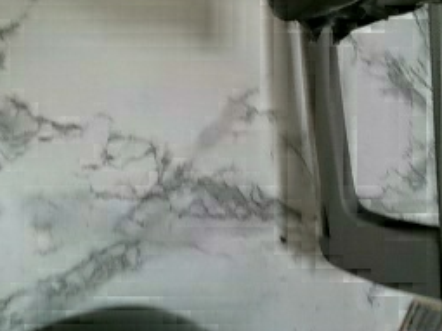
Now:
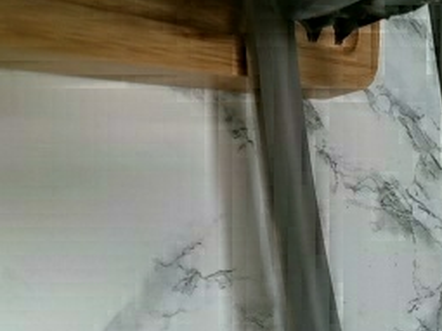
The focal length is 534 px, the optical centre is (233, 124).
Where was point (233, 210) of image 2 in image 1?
[279, 70]
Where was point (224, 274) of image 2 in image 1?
[272, 113]
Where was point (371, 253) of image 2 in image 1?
[378, 112]
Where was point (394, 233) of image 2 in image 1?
[396, 98]
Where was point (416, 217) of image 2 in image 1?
[416, 88]
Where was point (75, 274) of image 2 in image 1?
[180, 101]
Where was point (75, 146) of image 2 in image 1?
[178, 17]
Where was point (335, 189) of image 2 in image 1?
[354, 62]
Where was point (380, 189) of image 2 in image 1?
[389, 65]
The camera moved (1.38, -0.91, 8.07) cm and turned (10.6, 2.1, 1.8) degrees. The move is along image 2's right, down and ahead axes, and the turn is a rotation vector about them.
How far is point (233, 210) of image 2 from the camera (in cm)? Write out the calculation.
Same point in image 1: (279, 70)
Lens distortion: small
Without the rotation = (279, 70) rotated by (-10.6, -2.1, -1.8) degrees = (259, 168)
Parallax in y = 168 − 210 = -42 px
Pixels from centre = 168 − 124 = 44 px
Depth = (focal length × move down − pixels from centre × move ahead) ÷ parallax = (534 × (-0.91) − 44 × 8.07) ÷ (-42) = (-485.94 − 355.08) ÷ (-42) = -841.02 ÷ (-42) = 20.0 cm
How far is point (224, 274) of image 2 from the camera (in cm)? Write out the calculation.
Same point in image 1: (272, 113)
Lens distortion: small
Without the rotation = (272, 113) rotated by (-10.6, -2.1, -1.8) degrees = (254, 212)
Parallax in y = 212 − 274 = -62 px
Pixels from centre = 212 − 124 = 88 px
Depth = (focal length × move down − pixels from centre × move ahead) ÷ parallax = (534 × (-0.91) − 88 × 8.07) ÷ (-62) = (-485.94 − 710.16) ÷ (-62) = -1196.1 ÷ (-62) = 19.3 cm
